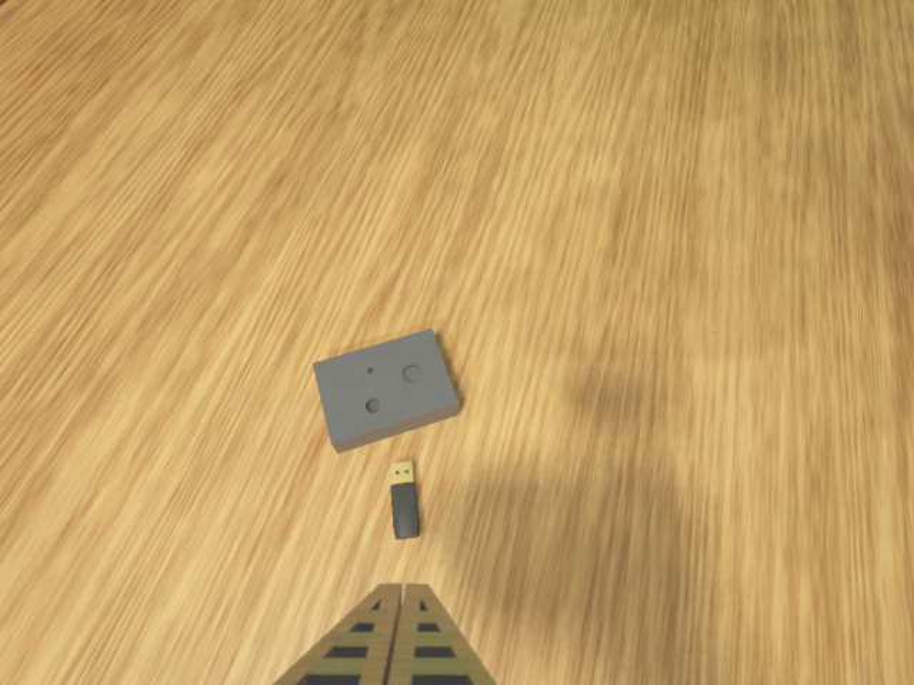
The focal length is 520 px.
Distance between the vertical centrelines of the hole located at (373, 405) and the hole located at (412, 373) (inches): 1.1 inches
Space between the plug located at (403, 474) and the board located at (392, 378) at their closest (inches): 0.7 inches
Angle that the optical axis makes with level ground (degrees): 63 degrees
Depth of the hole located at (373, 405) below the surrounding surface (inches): 0.2 inches
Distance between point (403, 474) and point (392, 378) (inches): 2.1 inches
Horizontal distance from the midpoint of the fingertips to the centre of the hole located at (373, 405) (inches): 4.2 inches
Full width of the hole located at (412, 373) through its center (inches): 0.4 inches
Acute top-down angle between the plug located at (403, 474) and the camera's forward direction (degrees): 7 degrees
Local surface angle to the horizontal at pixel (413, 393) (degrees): 0 degrees
